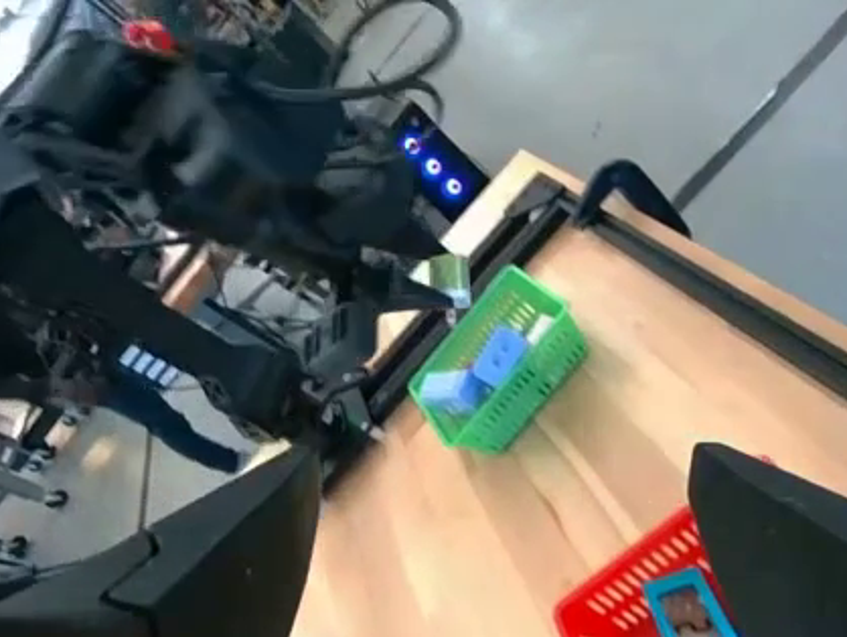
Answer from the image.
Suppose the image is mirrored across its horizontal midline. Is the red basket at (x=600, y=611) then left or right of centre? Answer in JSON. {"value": "right"}
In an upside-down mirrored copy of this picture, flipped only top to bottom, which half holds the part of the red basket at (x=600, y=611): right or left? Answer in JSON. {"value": "right"}
